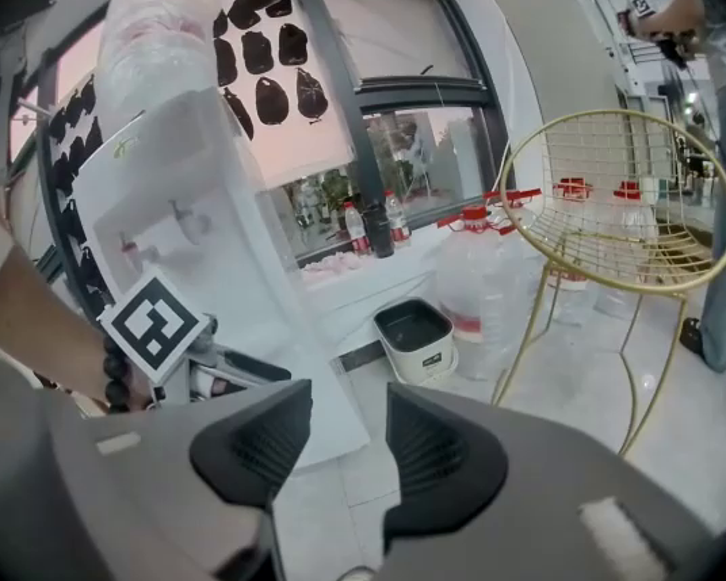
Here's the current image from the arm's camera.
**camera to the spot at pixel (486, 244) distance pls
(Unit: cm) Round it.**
Approx. 45cm.

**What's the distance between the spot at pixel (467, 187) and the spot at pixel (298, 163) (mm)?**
Approx. 1044mm.

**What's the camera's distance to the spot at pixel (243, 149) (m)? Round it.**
Approx. 0.26m.

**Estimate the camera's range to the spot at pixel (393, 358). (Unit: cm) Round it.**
Approx. 57cm.

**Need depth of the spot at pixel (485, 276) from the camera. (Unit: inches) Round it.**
Approx. 18in.

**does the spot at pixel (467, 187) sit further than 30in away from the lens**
Yes.

